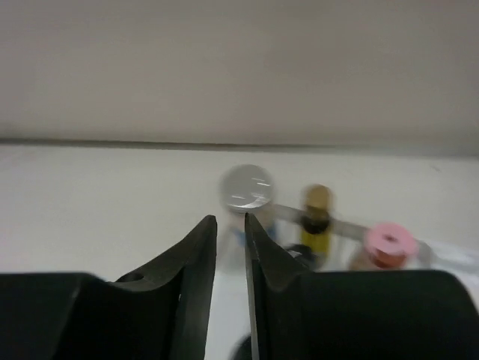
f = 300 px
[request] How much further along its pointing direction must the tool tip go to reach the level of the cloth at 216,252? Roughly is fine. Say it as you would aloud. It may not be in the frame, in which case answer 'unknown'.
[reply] unknown
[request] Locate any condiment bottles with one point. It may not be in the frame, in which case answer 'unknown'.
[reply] 317,214
